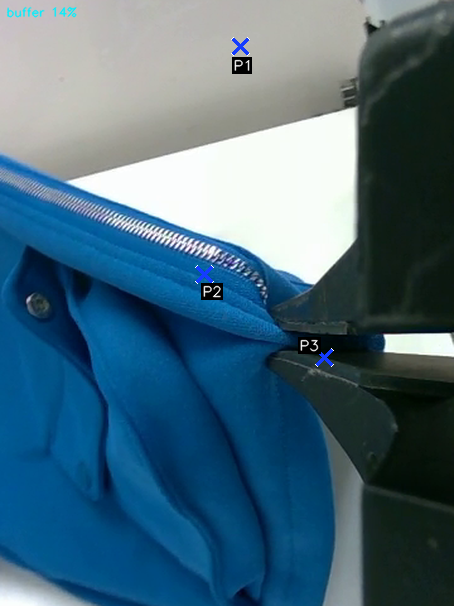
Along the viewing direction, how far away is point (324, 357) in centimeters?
10.8 cm
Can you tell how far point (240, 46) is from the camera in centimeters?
83.0 cm
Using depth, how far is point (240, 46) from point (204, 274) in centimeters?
80.9 cm
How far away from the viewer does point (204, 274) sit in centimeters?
13.9 cm
